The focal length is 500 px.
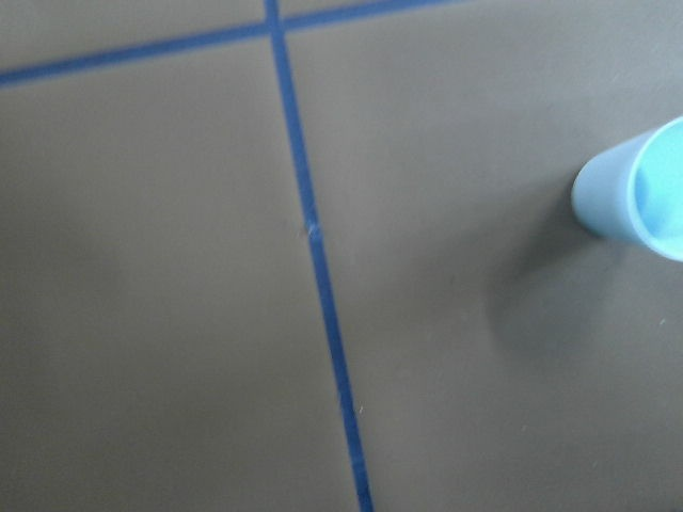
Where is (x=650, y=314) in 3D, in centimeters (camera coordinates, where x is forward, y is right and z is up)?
(35.0, 21.8, -3.9)

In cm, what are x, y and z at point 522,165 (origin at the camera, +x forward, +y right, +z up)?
(33.9, 12.3, 6.4)

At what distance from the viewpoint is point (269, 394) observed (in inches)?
13.68

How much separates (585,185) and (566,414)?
0.16 metres

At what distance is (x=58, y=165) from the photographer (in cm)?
33.0

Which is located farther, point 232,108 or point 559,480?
point 559,480

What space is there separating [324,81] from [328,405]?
0.730 feet

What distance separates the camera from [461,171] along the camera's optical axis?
1.110 feet

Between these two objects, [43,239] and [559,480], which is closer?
[43,239]

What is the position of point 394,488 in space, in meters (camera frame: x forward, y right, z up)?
(0.355, 0.037, -0.164)

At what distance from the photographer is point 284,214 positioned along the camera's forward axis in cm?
33.8

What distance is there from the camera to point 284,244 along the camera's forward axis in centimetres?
33.9

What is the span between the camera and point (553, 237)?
1.130ft

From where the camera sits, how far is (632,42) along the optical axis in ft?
1.09

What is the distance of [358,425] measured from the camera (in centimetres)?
35.1

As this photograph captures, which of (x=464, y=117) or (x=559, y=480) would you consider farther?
(x=559, y=480)

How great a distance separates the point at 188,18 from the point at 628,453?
1.411ft

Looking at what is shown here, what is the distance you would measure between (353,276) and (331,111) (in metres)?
0.11

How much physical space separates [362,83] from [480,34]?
8.6cm

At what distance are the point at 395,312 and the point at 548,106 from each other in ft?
0.57

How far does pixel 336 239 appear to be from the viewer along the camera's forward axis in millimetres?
340
